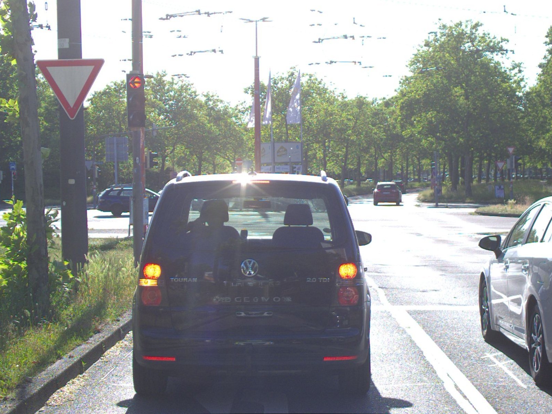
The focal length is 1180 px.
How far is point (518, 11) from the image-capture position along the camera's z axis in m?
34.2

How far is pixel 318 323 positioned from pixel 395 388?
1.37 meters

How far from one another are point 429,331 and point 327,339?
4906 millimetres

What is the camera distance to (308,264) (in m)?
7.97

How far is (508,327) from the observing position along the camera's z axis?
11144mm

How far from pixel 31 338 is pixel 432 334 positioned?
4317mm

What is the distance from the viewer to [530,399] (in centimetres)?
861

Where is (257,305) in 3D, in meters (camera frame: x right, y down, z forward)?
(-0.12, 0.66, 8.03)

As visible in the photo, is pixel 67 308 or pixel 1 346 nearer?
pixel 1 346

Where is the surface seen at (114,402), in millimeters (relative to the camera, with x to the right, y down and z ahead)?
(-1159, 1400, 8518)

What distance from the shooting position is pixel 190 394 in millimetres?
8577

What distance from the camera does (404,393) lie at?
8.81 metres

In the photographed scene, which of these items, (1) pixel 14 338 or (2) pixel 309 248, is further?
(1) pixel 14 338

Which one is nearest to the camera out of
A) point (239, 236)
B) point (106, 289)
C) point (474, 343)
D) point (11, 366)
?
point (11, 366)

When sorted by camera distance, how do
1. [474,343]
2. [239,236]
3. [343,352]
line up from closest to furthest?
[343,352] → [239,236] → [474,343]

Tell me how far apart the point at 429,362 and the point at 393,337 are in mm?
1572

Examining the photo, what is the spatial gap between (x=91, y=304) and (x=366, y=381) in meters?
5.42

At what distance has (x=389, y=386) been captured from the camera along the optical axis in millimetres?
9302

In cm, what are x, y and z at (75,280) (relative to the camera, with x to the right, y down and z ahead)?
(-217, 79, 1278)

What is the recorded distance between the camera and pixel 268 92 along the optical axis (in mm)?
79389

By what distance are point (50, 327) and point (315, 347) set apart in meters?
4.36

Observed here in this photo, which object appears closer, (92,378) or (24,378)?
(24,378)

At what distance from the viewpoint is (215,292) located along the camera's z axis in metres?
7.80
